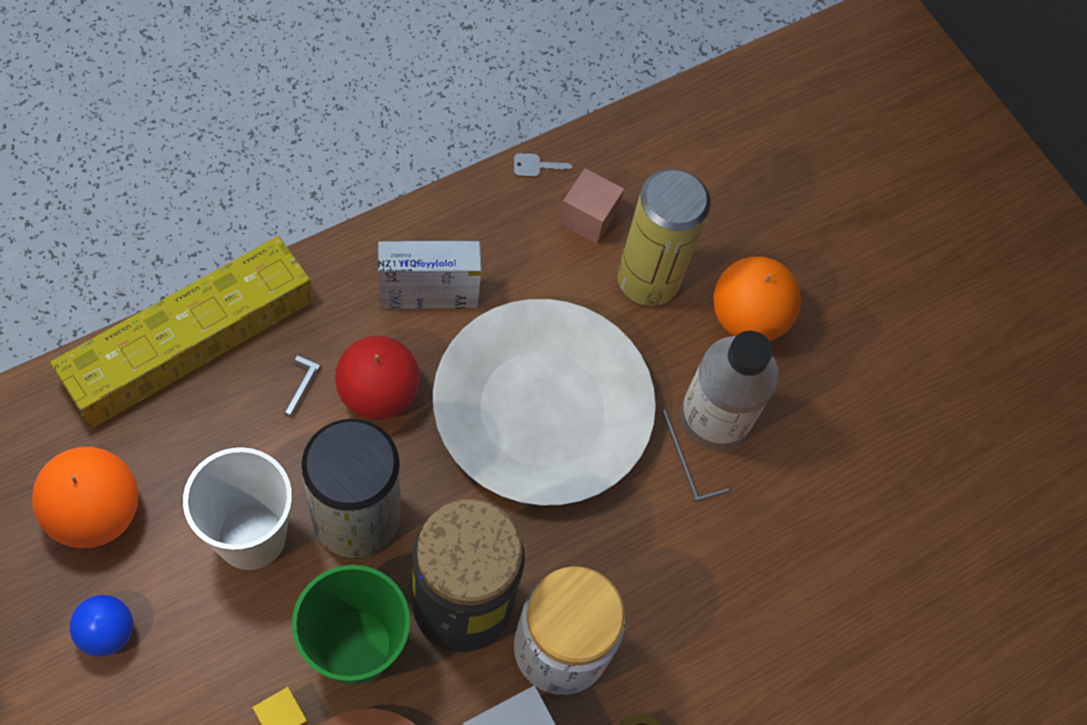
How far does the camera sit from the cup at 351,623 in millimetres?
1008 mm
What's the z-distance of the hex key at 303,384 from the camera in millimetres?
1078 mm
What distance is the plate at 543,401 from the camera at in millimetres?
1093 mm
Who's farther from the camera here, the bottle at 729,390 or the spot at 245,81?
the spot at 245,81
